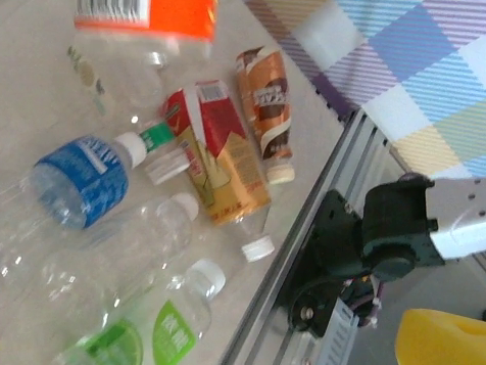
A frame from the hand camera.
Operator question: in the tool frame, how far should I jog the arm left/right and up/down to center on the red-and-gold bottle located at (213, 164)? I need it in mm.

To line the gripper up with the red-and-gold bottle located at (213, 164) in its own frame, it should move 21 millimeters to the right and 82 millimeters down.

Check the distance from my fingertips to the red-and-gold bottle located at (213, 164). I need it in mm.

Close to 295 millimeters.

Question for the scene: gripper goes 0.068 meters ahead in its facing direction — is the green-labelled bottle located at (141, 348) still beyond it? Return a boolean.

True

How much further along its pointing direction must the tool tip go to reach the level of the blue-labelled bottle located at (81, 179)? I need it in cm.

The blue-labelled bottle located at (81, 179) is 19.1 centimeters ahead.

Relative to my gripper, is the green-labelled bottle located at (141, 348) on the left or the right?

The green-labelled bottle located at (141, 348)? left.

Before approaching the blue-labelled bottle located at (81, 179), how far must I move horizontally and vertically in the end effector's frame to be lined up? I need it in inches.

The in-plane displacement from the gripper axis to the blue-labelled bottle located at (81, 179) amounts to 3.2 inches to the left and 2.1 inches down.

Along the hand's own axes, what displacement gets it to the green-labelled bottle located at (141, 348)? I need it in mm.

In the gripper's own frame, the offset from the fingertips to the green-labelled bottle located at (141, 348) is 36 millimeters to the left, 153 millimeters down and 130 millimeters forward.

